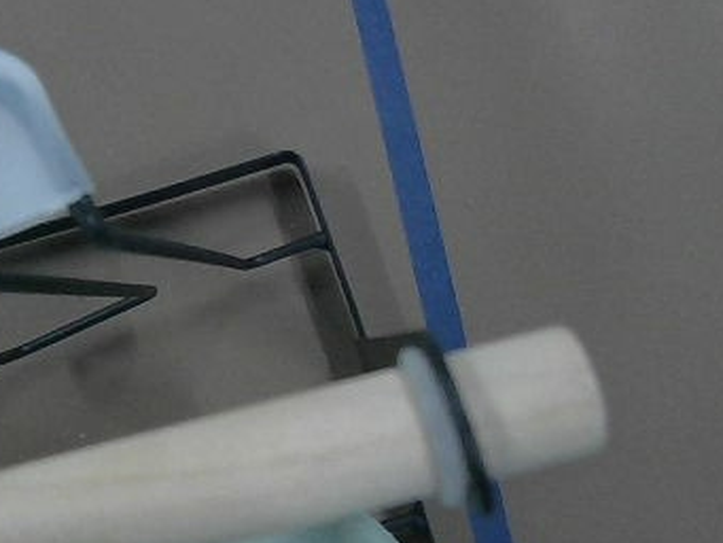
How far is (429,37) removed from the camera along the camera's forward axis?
295mm

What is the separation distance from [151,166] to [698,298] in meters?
0.161

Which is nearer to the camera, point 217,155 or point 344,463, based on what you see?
point 344,463

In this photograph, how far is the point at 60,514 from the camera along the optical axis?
100 mm

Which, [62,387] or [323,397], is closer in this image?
[323,397]

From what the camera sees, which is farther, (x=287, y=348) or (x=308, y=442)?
(x=287, y=348)

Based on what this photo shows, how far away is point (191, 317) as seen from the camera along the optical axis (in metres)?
0.280

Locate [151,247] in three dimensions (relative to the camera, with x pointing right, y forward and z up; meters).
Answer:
(-0.061, 0.280, 0.007)

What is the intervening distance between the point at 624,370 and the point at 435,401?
0.651 feet

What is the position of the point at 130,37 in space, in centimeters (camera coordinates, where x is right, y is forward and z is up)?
(-6.9, 28.9, 7.1)

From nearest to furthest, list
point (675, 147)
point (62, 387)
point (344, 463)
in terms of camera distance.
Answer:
point (344, 463), point (62, 387), point (675, 147)

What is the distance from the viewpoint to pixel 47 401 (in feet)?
0.902

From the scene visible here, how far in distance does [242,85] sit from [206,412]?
0.096 m

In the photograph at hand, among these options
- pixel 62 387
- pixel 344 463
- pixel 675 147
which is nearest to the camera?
pixel 344 463

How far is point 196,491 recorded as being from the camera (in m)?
0.101

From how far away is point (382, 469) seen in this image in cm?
10.3

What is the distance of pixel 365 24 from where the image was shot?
29.4 cm

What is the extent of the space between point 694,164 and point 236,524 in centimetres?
22.9

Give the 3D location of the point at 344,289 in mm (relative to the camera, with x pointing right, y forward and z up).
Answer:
(-5, 283, -5)

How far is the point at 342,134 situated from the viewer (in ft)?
0.952

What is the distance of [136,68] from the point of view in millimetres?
288

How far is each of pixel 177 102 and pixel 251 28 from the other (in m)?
0.032

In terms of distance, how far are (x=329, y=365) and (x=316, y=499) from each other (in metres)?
0.179
